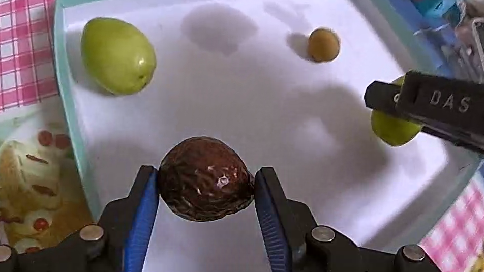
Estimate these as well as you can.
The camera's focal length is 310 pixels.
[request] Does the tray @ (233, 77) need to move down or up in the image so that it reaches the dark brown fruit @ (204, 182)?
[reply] Down
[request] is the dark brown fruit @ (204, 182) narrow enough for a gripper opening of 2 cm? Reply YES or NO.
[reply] NO
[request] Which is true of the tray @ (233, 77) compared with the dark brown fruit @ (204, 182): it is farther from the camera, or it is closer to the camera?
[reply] Farther
